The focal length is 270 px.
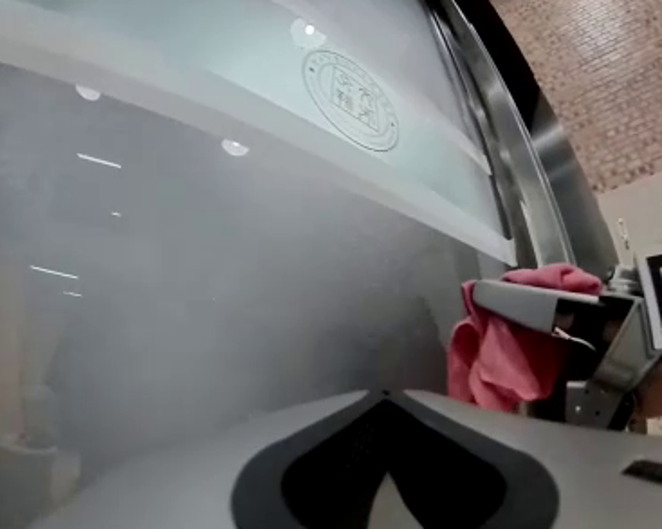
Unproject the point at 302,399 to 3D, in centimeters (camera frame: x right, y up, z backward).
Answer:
(-1.8, -8.0, -15.2)

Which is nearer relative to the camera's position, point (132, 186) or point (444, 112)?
point (132, 186)

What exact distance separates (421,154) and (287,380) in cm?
28.7

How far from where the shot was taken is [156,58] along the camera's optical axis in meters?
0.13

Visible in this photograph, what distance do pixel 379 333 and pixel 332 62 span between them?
269mm

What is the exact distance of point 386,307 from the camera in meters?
0.20

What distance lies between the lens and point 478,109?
1.611 ft

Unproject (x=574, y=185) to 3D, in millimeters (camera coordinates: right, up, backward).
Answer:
(1204, 405, -1013)

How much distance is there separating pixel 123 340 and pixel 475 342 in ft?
0.78

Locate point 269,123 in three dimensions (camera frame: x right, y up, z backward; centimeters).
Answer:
(-4.5, 9.8, -17.8)

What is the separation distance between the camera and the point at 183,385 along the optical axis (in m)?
0.11

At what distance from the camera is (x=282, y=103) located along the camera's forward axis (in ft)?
0.62

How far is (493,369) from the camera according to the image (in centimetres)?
18.1

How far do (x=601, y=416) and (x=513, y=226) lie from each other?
36.4 centimetres

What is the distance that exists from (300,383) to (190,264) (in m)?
0.09

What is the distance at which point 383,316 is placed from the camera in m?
0.20

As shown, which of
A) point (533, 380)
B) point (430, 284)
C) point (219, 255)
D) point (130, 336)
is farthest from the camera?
point (430, 284)

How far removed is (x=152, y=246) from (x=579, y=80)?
2.80 m

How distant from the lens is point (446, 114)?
16.31 inches

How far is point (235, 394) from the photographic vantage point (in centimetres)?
13.3

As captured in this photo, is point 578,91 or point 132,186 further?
point 578,91

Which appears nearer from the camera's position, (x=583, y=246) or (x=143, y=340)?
(x=143, y=340)

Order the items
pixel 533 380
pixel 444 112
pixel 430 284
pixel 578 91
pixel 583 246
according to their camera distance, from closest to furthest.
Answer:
pixel 533 380, pixel 430 284, pixel 444 112, pixel 583 246, pixel 578 91
